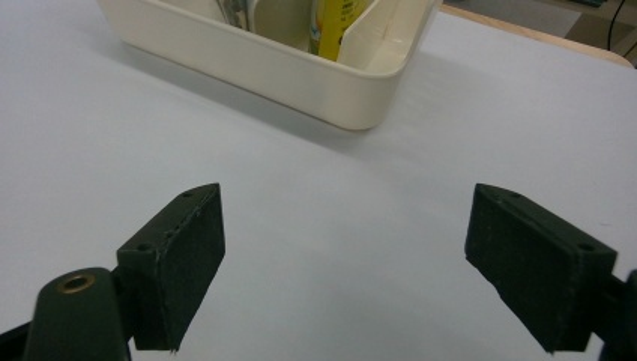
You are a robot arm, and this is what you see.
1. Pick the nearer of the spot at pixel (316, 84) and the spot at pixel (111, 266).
The spot at pixel (111, 266).
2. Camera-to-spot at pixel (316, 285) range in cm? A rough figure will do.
15 centimetres.
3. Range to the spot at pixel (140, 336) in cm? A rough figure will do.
7 centimetres.
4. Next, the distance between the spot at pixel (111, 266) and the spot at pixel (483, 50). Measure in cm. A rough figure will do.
32 centimetres.
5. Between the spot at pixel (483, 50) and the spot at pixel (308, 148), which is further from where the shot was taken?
The spot at pixel (483, 50).
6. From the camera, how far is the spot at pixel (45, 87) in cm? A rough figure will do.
21 centimetres.
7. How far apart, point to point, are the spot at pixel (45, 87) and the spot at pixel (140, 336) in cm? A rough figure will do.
22 centimetres.
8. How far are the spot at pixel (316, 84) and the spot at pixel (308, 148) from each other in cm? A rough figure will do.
4 centimetres.
